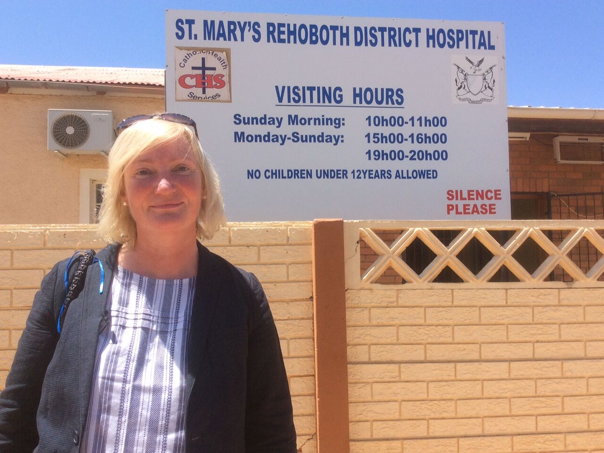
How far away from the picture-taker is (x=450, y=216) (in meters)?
4.15

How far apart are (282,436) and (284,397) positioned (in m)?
0.11

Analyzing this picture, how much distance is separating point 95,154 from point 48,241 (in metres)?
3.31

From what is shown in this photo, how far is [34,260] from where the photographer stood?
276 centimetres

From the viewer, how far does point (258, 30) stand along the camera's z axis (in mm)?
3963

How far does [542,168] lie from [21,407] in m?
6.09

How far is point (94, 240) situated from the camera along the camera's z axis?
9.20ft

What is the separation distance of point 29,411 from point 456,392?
2.40m

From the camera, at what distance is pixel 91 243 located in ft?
9.17

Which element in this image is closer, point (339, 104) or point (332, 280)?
point (332, 280)

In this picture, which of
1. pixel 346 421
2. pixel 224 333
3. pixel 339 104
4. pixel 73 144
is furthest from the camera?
pixel 73 144

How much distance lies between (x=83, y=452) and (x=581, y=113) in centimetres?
577

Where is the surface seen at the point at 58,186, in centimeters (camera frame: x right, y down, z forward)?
(-284, -47, 579)

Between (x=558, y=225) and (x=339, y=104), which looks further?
(x=339, y=104)

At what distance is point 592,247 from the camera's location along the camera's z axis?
5.76 metres

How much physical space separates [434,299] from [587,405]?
1.18 meters

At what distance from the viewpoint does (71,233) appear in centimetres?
280

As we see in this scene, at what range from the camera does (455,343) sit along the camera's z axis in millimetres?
3020

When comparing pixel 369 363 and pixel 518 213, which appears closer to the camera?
pixel 369 363

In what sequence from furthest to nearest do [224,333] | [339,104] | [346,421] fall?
[339,104]
[346,421]
[224,333]

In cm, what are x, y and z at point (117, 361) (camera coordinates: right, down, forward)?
(-49, 36, 132)

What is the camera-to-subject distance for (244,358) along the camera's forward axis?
4.59 feet

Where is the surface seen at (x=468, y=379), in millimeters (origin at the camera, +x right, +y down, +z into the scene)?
(1005, 926, 3010)
